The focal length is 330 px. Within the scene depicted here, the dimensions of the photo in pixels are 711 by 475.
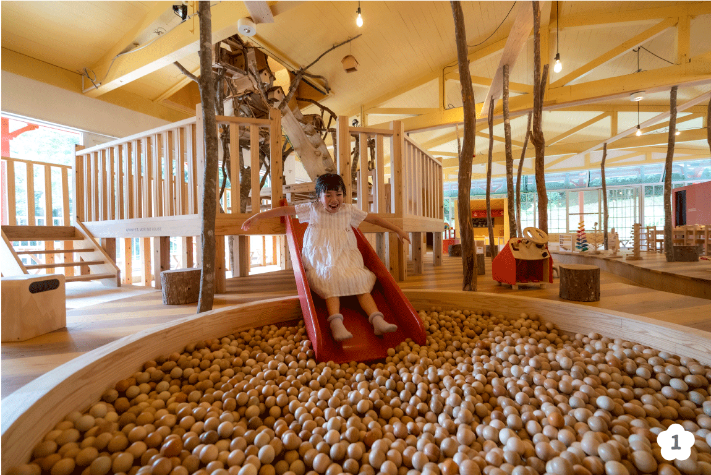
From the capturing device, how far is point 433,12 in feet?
15.4

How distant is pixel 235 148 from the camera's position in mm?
2150

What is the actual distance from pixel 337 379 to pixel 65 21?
465 cm

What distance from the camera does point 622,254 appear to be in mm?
5246

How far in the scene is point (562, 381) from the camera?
107cm

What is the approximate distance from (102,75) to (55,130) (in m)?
1.05

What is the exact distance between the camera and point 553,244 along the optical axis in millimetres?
10984

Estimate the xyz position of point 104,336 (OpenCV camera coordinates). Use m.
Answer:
(-1.01, 0.40, 1.32)

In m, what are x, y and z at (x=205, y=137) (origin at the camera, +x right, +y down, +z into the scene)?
(-0.70, -0.46, 1.53)

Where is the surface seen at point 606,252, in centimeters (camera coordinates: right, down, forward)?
(395, 24, 518)

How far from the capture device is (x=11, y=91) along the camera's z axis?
3629 millimetres

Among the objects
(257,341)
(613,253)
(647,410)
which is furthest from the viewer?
(613,253)

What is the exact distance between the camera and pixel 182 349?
1.32 m

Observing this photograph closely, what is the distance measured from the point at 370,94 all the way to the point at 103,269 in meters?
5.15

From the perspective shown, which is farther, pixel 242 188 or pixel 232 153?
pixel 242 188

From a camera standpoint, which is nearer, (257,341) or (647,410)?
(647,410)

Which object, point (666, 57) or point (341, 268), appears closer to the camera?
point (341, 268)

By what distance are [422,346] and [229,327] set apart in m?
0.89

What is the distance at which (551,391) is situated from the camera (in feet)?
3.43

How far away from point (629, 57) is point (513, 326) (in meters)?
6.67

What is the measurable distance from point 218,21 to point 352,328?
3.16 meters

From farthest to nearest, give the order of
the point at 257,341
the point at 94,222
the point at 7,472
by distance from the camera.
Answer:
the point at 94,222, the point at 257,341, the point at 7,472

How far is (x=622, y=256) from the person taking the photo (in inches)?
184
